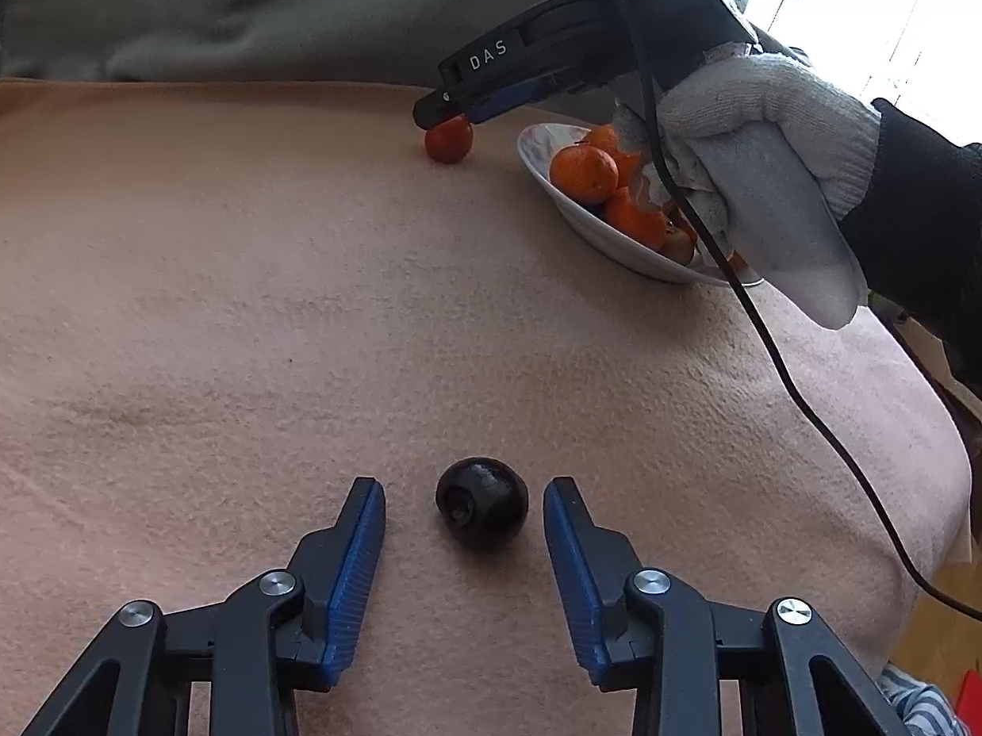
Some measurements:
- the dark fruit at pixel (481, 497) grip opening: 2.3cm
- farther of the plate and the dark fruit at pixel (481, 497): The plate
